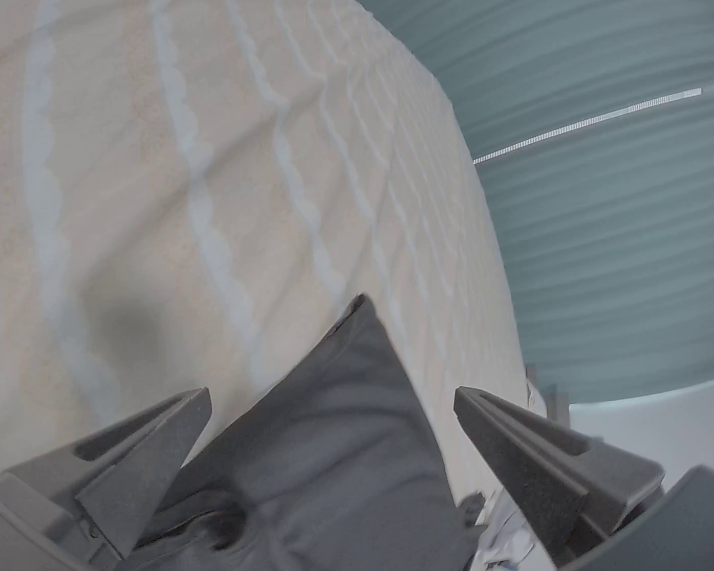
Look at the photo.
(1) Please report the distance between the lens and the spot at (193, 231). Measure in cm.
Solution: It's 12 centimeters away.
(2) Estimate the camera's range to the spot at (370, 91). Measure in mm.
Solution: Roughly 324 millimeters from the viewpoint.
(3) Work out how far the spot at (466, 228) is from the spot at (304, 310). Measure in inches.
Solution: Somewhere around 20 inches.
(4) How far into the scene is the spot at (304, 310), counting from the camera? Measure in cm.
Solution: Roughly 17 centimeters.
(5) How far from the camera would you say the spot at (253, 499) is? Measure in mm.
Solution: Its depth is about 111 millimeters.
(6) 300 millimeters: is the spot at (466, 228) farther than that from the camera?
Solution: Yes.
